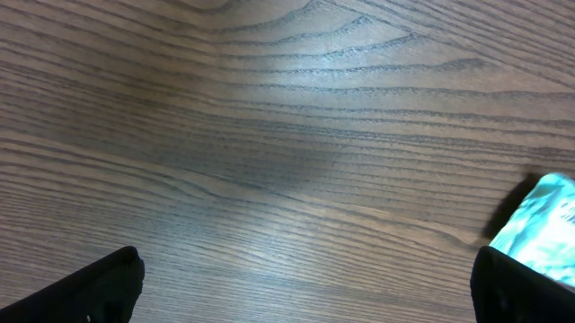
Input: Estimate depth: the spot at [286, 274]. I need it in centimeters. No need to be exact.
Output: I'd estimate 23 centimeters.
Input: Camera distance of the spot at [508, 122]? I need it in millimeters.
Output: It's about 205 millimeters away.
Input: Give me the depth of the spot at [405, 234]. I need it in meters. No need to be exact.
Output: The depth is 0.23 meters.
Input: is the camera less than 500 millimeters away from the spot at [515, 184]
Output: yes
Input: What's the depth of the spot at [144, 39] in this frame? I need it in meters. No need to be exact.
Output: The depth is 0.16 meters.
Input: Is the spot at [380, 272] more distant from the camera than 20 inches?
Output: no
